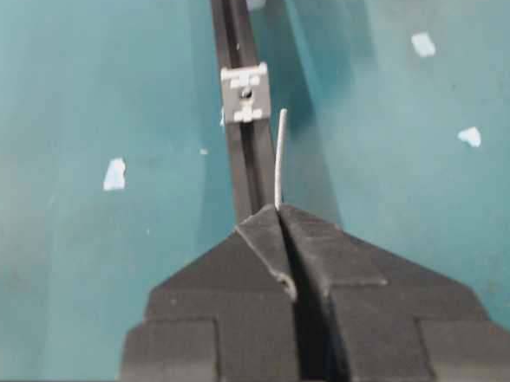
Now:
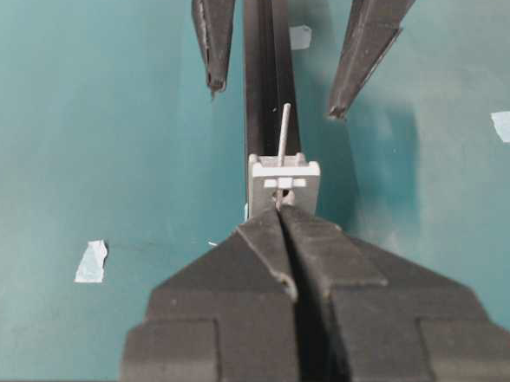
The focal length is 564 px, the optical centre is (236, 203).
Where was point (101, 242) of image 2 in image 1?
[119, 159]
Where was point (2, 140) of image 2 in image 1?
[32, 100]
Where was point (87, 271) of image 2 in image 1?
[111, 181]
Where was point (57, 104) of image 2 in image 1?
[71, 69]
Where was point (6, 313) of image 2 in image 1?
[56, 215]
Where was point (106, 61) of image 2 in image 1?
[105, 34]
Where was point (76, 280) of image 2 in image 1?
[104, 188]
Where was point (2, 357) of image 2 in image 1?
[58, 243]
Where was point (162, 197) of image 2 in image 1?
[162, 126]
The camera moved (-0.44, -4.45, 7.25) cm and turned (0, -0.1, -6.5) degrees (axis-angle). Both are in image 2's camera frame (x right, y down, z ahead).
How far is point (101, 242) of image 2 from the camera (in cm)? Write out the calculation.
In image 1: (119, 159)
Lens distortion: small
Without the rotation = (119, 159) rotated by (0, 0.1, 6.5) degrees = (126, 146)
Disparity in y = 146 - 242 = -96 px
Pixels from centre = 146 - 203 = -57 px
Depth = (focal length * move down - pixels from centre * move ahead) / disparity = (564 * (-4.45) - (-57) * 7.25) / (-96) = (-2509.8 - (-413.25)) / (-96) = -2096.55 / (-96) = 21.8 cm
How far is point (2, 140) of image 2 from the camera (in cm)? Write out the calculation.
In image 1: (32, 100)
Lens distortion: small
Without the rotation = (32, 100) rotated by (0, 0.1, 6.5) degrees = (46, 78)
Disparity in y = 78 - 140 = -62 px
Pixels from centre = 78 - 203 = -125 px
Depth = (focal length * move down - pixels from centre * move ahead) / disparity = (564 * (-4.45) - (-125) * 7.25) / (-62) = (-2509.8 - (-906.25)) / (-62) = -1603.55 / (-62) = 25.9 cm
